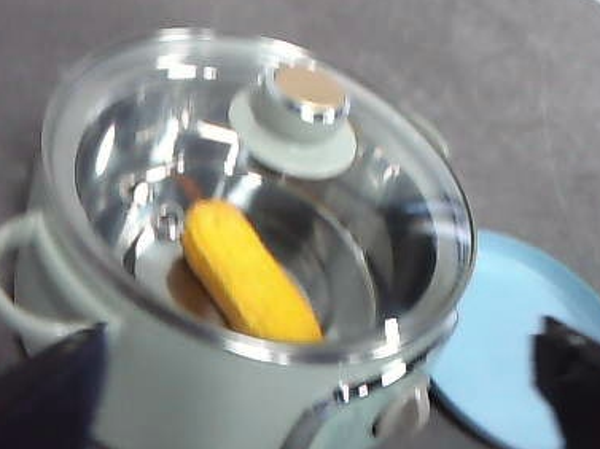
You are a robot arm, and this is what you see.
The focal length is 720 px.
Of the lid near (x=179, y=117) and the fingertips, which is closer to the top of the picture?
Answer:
the lid near (x=179, y=117)
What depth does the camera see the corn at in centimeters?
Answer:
40.1
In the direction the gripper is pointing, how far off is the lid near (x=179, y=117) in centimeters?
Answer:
32.0
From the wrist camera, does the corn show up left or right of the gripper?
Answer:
left
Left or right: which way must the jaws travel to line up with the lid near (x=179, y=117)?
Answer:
left
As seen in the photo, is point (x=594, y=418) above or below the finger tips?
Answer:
below
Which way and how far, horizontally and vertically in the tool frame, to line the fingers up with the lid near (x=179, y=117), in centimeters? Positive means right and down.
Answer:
-8.9, 3.8
